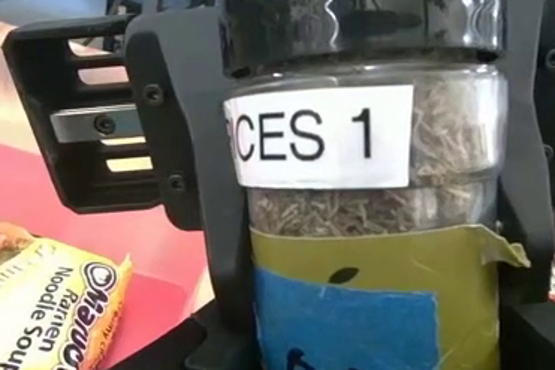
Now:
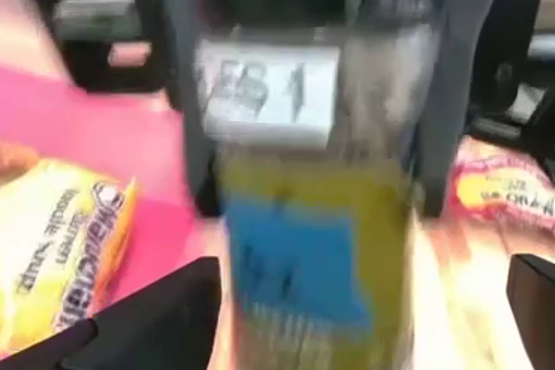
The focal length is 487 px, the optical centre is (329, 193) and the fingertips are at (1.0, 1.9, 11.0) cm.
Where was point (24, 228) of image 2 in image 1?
[11, 312]
